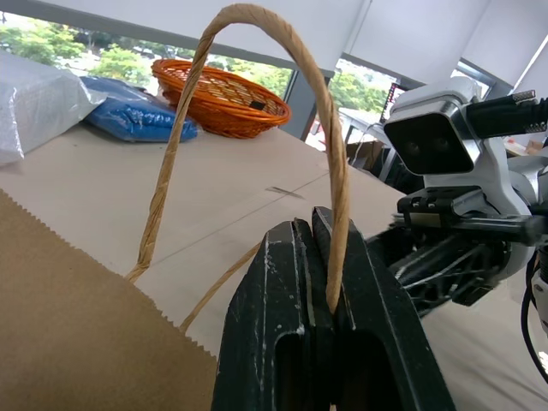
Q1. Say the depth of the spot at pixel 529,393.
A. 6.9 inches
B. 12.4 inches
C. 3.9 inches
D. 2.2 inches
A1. B

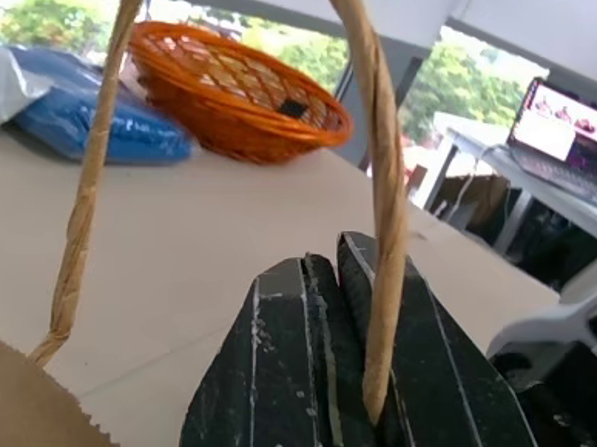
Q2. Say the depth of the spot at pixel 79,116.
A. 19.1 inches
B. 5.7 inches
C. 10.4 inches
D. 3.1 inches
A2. A

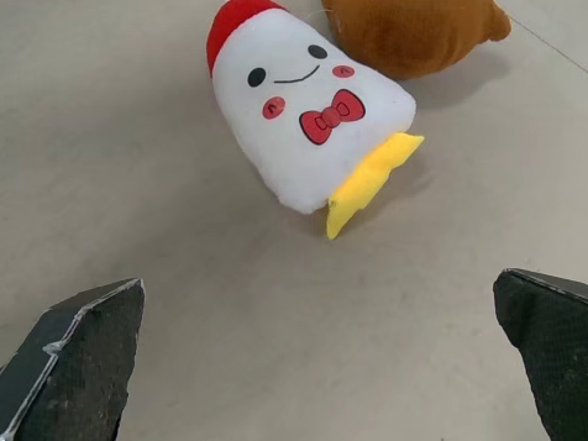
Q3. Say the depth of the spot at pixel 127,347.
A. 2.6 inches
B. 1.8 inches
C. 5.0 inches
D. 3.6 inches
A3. D

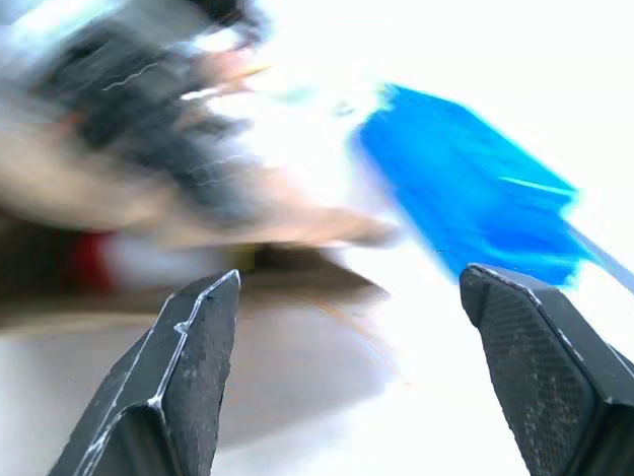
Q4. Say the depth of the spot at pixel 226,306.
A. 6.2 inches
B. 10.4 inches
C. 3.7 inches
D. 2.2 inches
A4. C

